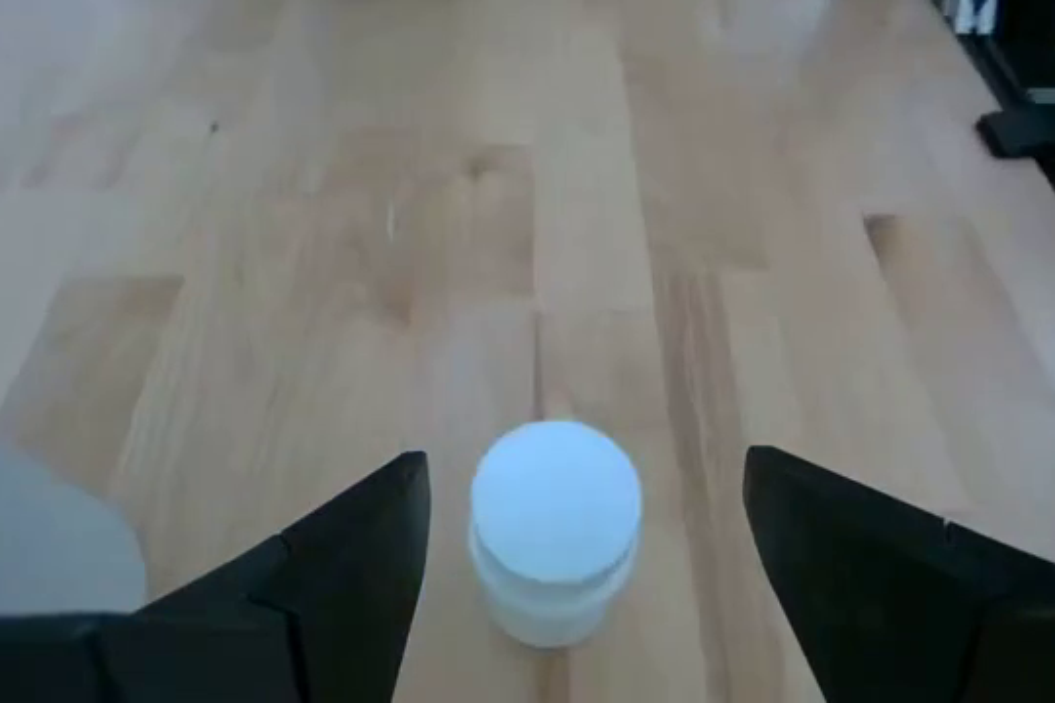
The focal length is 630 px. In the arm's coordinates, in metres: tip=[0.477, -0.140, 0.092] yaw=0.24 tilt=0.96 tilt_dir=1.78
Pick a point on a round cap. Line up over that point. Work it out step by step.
Round cap: pixel (555, 487)
Spot straight below the gripper: (571, 515)
Offset right in the picture ≈ -0.002 m
Offset up in the picture ≈ 0.007 m
Picture right, in the arm's axes = (cos(yaw), sin(yaw)) = (cos(0.24), sin(0.24)) = (0.971, 0.238)
Picture up, in the arm's axes = (-sin(yaw), cos(yaw)) = (-0.238, 0.971)
Move = offset right * picture right + offset up * picture up = -0.002 * (0.971, 0.238) + 0.007 * (-0.238, 0.971) = (-0.004, 0.006) m
Target = tip + move = (0.477, -0.140) + (-0.004, 0.006) = (0.473, -0.134) m
Distance to move = sqrt((-0.004)^2 + 0.006^2) = 0.007 m
Lined up already (within 0.02 m)? 0.007 < 0.02, so yes
